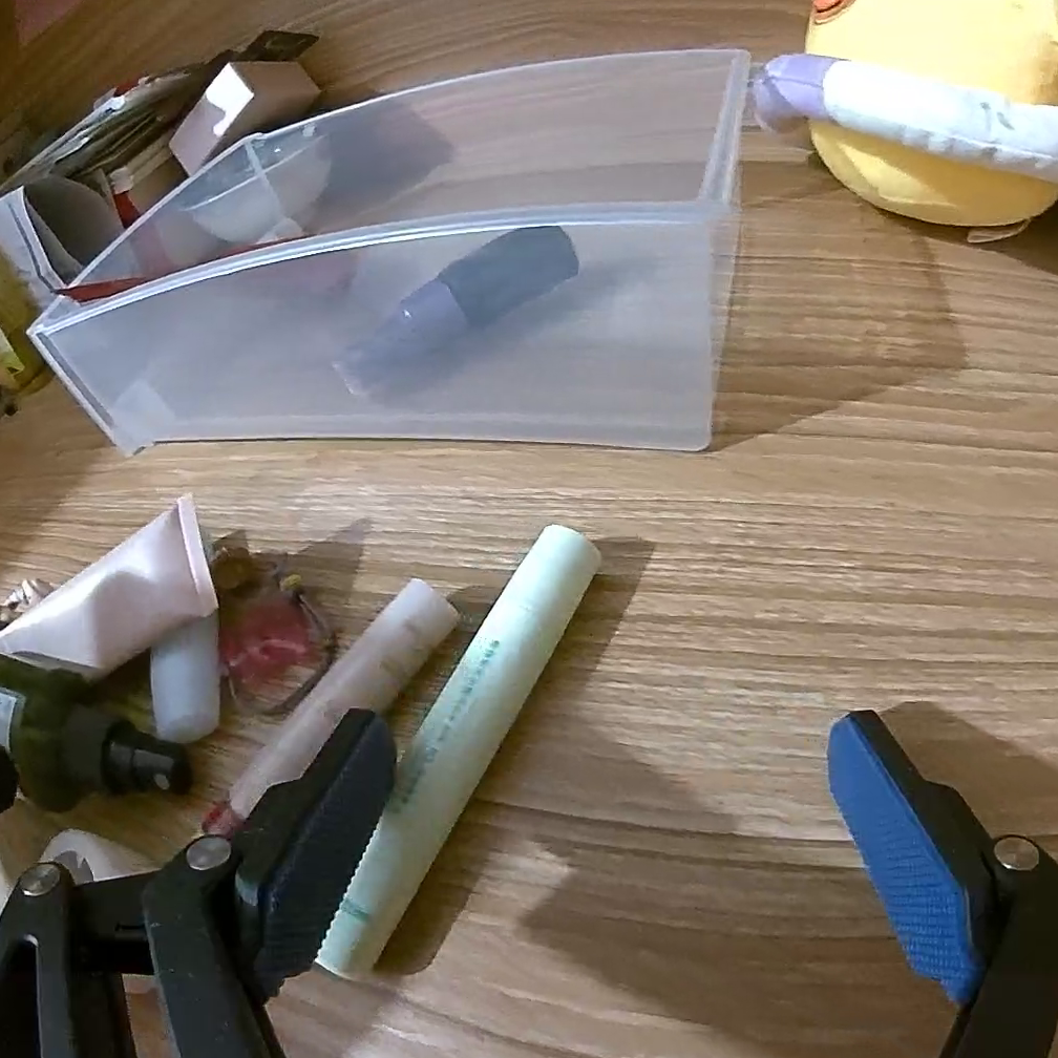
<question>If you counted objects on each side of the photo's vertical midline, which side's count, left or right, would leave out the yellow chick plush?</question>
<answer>left</answer>
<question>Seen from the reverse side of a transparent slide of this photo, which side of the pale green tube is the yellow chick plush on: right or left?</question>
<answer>left</answer>
